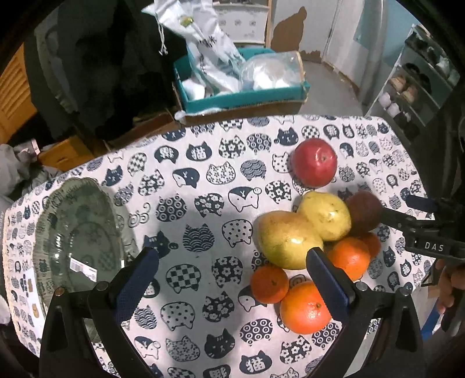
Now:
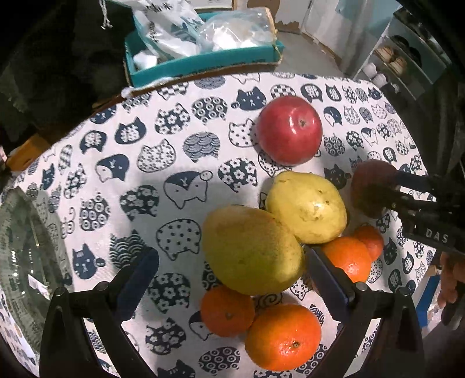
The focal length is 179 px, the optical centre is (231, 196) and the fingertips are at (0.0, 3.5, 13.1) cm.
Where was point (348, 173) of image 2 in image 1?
[355, 195]
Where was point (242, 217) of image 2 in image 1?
[284, 216]
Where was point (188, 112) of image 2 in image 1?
[244, 143]
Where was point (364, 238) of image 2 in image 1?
[366, 240]
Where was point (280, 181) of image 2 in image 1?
[307, 197]
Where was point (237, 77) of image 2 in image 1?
[277, 118]
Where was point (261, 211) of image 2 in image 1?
[296, 214]
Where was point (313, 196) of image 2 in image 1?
[328, 207]
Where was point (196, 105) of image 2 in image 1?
[250, 139]
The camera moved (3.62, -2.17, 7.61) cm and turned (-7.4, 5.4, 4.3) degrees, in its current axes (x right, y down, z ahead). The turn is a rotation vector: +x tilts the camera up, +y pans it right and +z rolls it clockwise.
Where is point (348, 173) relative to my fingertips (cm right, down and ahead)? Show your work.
Same point in image 1: (355, 195)
Lens distortion: too large to triangulate
Depth ~ 20.6 cm
Right of the camera ~ 16.0 cm
Down from the camera ~ -3.2 cm
From the fingertips = (right, down, depth) - fingertips = (16.0, -3.2, 20.6) - (0.0, 3.5, 13.1) = (16.0, -6.7, 7.5) cm
Would closing now pinch that exact spot? no
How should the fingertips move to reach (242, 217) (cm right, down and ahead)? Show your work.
Same point in image 1: (284, 216)
Lens distortion: small
Without the rotation = (284, 216) rotated by (7.4, -5.4, -4.3) degrees = (266, 189)
Disparity in y = 189 - 217 = -28 px
Pixels from centre = 189 - 196 = -7 px
Depth = (focal length * move down - pixels from centre * move ahead) / disparity = (179 * (-2.17) - (-7) * 7.61) / (-28) = (-388.43 - (-53.27)) / (-28) = -335.16 / (-28) = 12.0 cm
Right of the camera = (x - centre x) * depth / focal length = (242 - 231) * 12.0 / 179 = 0.7 cm
Down from the camera = (y - centre y) * depth / focal length = (217 - 196) * 12.0 / 179 = 1.4 cm
From the fingertips = (right, down, depth) - fingertips = (0.7, 1.4, 12.0) - (0.0, 3.5, 13.1) = (0.7, -2.1, -1.1) cm
Would closing now pinch that exact spot? no
